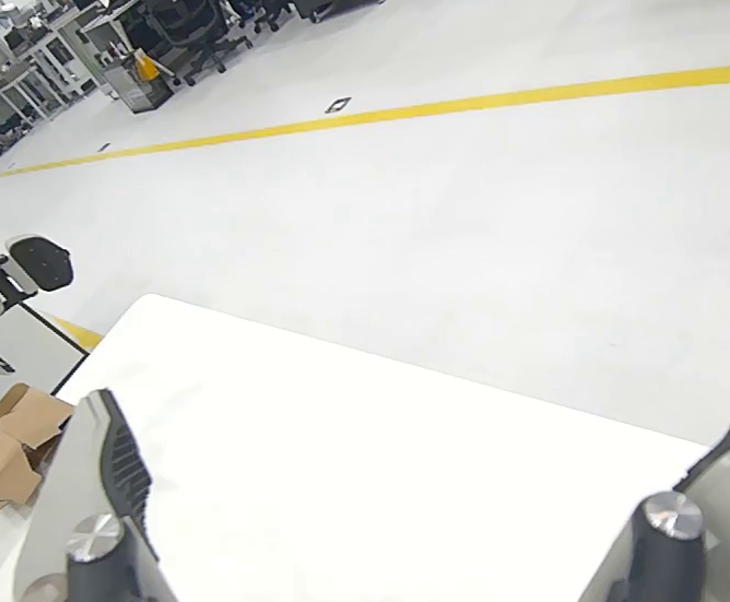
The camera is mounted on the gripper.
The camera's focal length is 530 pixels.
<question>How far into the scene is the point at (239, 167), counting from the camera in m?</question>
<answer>around 2.66 m</answer>
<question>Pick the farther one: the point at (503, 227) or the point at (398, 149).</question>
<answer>the point at (398, 149)</answer>
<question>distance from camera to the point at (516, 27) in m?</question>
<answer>around 2.44 m</answer>
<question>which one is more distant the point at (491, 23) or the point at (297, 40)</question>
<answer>the point at (297, 40)</answer>
